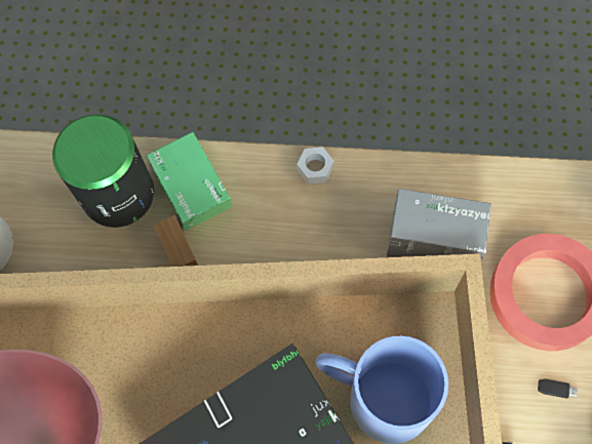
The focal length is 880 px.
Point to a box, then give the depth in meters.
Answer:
(189,180), 0.866 meters

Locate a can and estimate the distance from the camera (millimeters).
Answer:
(104, 170), 778 millimeters

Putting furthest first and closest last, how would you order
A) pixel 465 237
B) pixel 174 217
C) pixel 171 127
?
pixel 171 127, pixel 174 217, pixel 465 237

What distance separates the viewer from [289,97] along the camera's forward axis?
190.2cm

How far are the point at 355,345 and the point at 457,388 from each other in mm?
101

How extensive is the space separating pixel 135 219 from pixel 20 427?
22.2 centimetres

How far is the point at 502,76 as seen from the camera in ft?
6.255

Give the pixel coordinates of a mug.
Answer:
(392, 387)

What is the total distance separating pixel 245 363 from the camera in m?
0.824

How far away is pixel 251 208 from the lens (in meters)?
0.880

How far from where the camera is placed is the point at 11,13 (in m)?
1.993

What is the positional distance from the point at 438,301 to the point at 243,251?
19.6 cm

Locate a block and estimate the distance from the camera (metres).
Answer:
(174, 243), 0.846 metres

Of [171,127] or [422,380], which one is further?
[171,127]

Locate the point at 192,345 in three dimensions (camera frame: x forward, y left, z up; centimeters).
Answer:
(83.1, 9.8, -11.6)

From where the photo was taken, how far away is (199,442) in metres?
0.740

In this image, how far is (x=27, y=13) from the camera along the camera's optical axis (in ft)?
6.537

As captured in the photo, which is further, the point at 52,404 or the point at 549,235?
the point at 549,235

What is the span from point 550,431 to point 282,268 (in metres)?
0.286

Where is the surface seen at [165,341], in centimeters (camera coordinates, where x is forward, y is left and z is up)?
(83.3, 12.3, -11.4)

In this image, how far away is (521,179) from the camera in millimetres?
883
